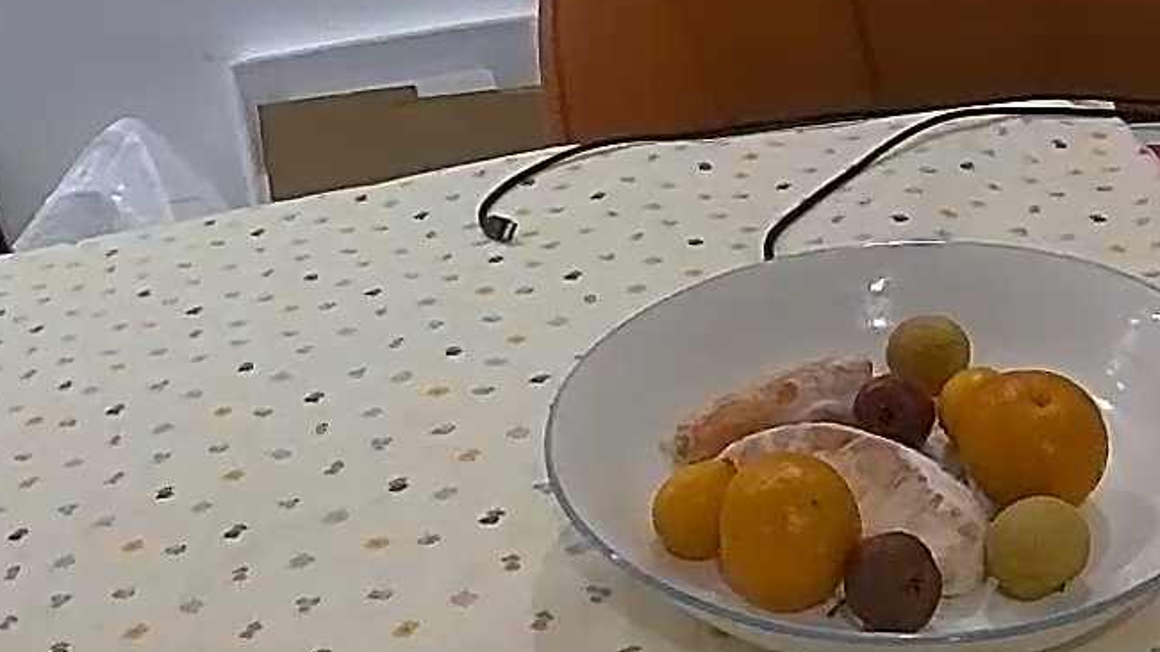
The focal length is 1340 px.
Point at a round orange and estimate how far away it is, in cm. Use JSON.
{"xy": [791, 524], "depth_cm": 31.9}
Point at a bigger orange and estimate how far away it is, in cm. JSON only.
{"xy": [1030, 434], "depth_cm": 32.5}
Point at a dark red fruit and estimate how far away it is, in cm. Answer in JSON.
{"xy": [891, 402], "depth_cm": 37.5}
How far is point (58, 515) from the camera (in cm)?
47.1
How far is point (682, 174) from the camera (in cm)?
62.4
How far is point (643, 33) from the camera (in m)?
0.719
